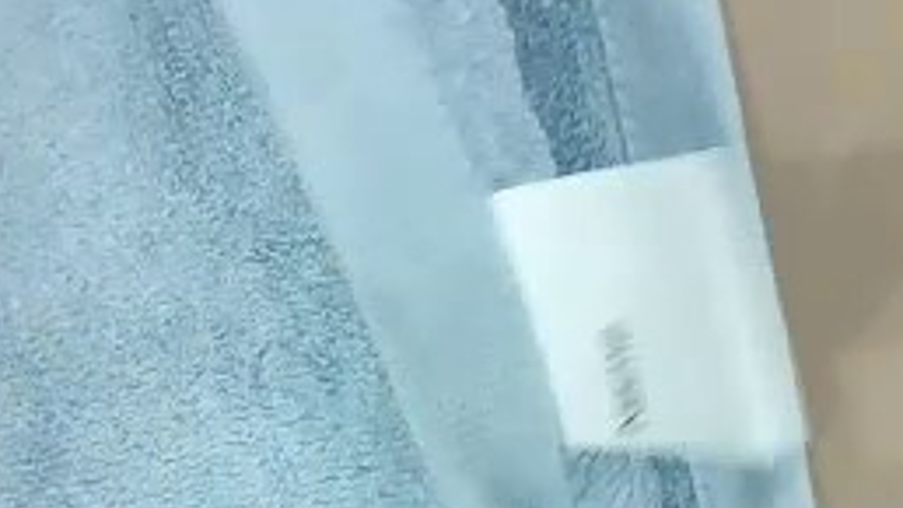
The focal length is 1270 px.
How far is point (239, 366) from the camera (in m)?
0.20
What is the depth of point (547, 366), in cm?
18.0
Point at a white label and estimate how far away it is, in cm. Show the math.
Position in the image: (642, 264)
Opposite edges: (540, 347), (776, 292)
Size in pixels = sqrt((776 - 540)^2 + (347 - 292)^2) = 242 px
True size: about 3.6 cm
Distance = focal length * true size / size in pixels = 1270 * 3.6 / 242 = 18.9 cm
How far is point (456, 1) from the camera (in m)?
0.18
